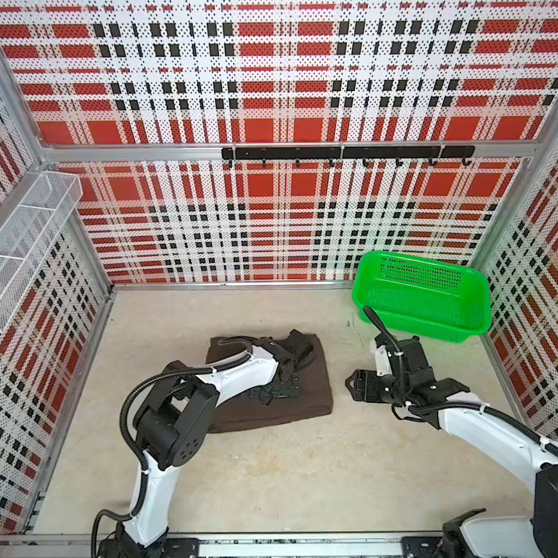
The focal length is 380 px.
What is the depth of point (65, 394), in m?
1.052
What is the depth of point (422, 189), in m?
1.034
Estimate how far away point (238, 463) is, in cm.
87.5
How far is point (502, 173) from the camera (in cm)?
99.1
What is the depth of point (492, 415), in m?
0.546
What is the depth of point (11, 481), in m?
0.830
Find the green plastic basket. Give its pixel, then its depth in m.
(439, 299), 1.195 m
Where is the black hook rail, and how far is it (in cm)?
(296, 153), 90.8 cm
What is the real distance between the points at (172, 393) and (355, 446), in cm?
51.4
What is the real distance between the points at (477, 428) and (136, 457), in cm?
49.4
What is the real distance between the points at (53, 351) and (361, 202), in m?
0.930
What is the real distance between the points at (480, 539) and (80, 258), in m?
1.181
